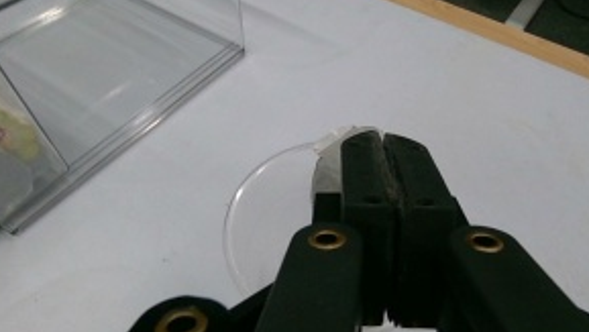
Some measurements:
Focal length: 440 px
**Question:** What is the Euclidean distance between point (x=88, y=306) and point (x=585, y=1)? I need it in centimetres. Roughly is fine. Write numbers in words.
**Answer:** one hundred ninety-four centimetres

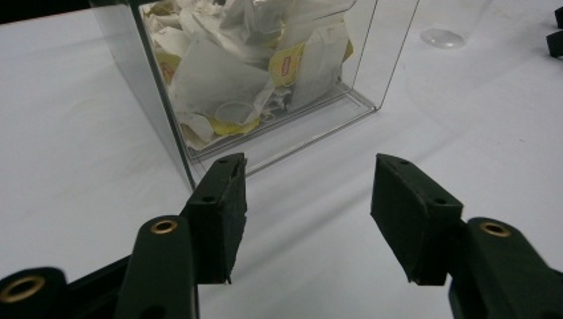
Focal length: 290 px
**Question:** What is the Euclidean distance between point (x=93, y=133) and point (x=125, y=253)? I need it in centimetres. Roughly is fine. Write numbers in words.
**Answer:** ten centimetres

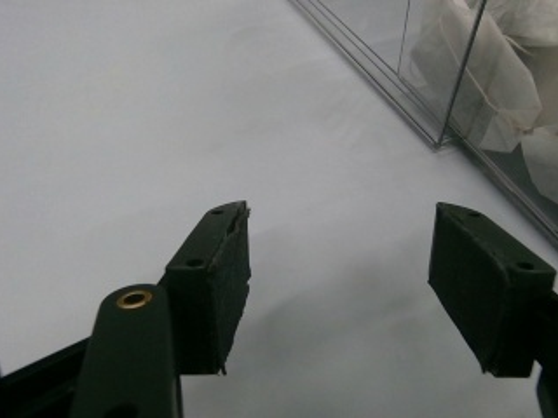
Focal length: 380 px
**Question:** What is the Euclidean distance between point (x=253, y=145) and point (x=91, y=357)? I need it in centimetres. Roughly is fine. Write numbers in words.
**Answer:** twelve centimetres

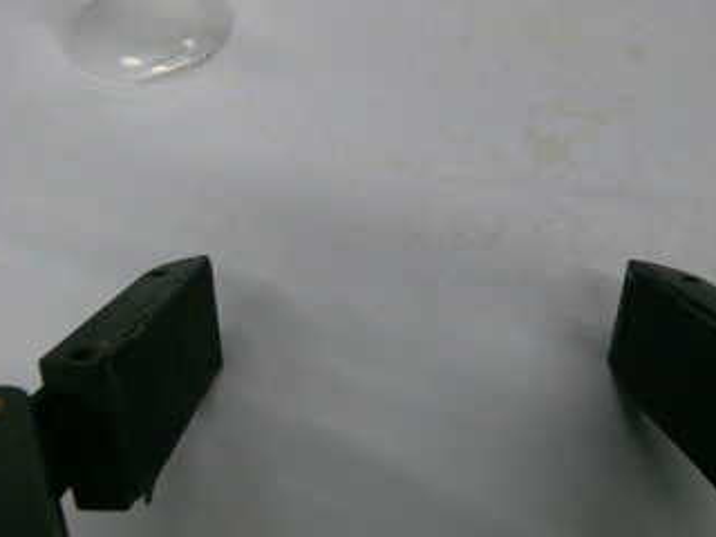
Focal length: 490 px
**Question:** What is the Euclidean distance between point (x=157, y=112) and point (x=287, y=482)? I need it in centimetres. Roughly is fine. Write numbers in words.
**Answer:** ten centimetres

